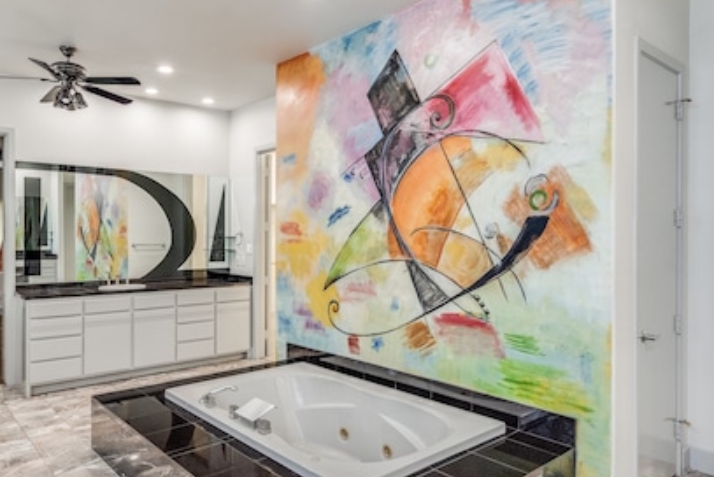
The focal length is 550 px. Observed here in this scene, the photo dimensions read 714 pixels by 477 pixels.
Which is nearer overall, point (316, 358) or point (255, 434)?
point (255, 434)

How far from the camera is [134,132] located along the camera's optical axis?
5.18 meters

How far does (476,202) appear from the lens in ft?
9.47

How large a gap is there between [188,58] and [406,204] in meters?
2.14

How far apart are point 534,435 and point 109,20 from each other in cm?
335

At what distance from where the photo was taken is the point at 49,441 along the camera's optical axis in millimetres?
3209

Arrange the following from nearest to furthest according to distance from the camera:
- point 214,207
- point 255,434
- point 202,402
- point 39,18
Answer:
point 255,434 → point 202,402 → point 39,18 → point 214,207

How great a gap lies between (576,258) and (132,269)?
413 centimetres

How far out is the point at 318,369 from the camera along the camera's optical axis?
353cm

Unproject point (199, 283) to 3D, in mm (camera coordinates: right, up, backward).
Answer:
(-1590, -450, -5377)

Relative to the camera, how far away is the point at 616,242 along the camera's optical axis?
2.45m

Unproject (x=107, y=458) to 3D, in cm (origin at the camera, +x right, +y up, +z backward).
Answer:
(-137, -121, -290)

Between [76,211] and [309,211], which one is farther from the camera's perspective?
[76,211]

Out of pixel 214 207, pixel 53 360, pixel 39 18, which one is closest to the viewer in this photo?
pixel 39 18

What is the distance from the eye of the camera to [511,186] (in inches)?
108

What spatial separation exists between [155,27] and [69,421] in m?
2.70

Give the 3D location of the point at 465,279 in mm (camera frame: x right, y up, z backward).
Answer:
(559, -218, -2941)

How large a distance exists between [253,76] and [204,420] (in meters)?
3.02

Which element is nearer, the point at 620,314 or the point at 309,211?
the point at 620,314

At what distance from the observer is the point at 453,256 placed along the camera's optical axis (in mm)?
2994

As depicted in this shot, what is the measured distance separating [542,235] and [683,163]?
0.99m

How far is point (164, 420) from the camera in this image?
257 cm

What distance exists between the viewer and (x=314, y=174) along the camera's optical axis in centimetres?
386
